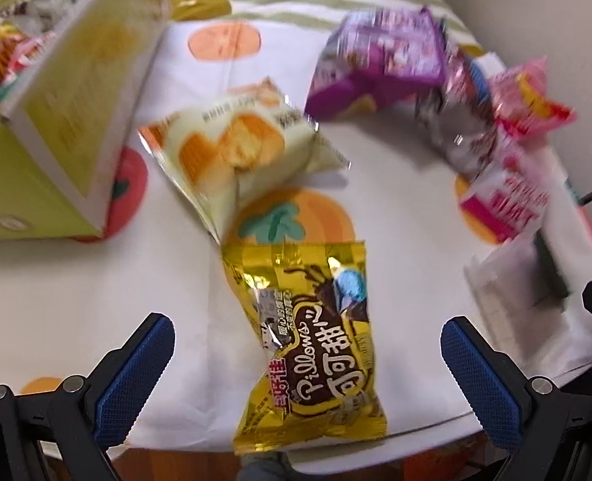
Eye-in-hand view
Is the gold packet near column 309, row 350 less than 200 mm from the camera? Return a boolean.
True
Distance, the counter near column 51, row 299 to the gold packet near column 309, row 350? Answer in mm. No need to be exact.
They're about 175 mm apart.
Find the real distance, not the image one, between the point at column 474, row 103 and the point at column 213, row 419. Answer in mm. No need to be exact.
I get 280 mm.
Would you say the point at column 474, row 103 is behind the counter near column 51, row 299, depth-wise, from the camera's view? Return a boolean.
True
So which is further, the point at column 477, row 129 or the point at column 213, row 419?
Farther: the point at column 477, row 129
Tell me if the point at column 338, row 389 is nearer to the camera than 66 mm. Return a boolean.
False
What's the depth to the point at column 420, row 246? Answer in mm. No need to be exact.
Roughly 225 mm from the viewpoint.
